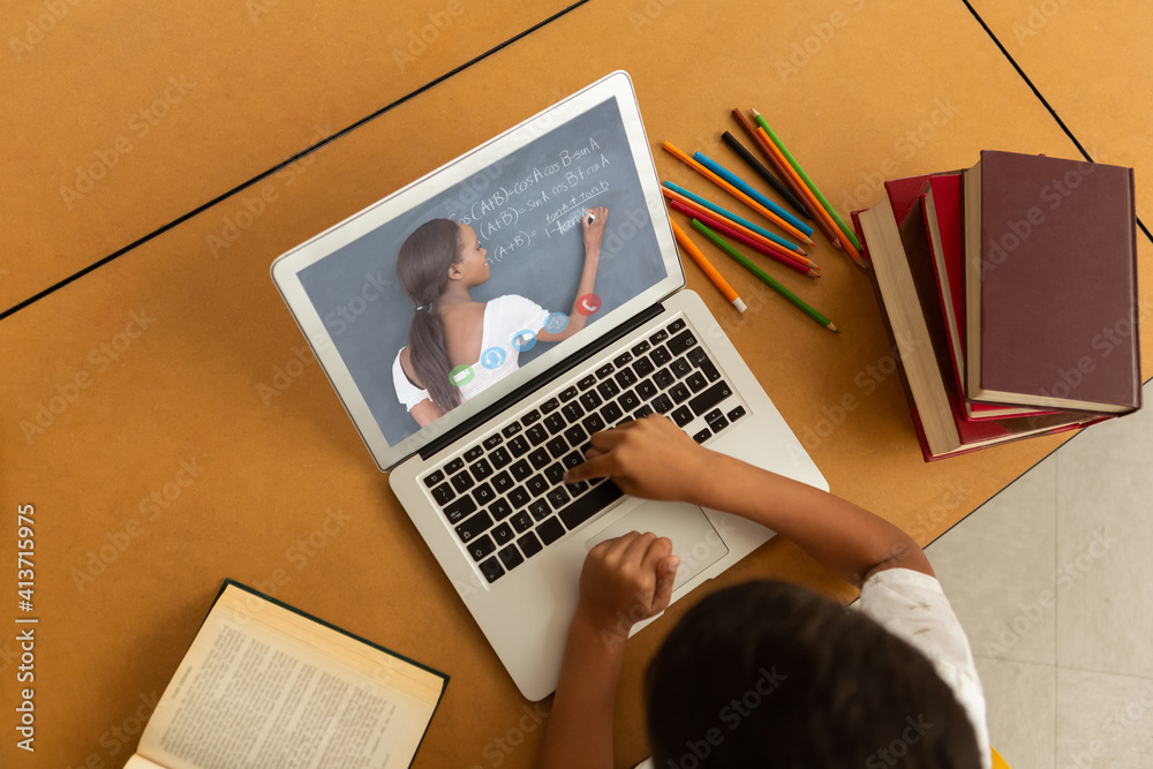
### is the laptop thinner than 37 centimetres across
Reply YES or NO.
YES

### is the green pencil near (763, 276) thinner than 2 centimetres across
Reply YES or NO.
YES

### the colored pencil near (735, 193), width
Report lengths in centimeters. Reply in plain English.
Best guess: 0.7 centimetres.

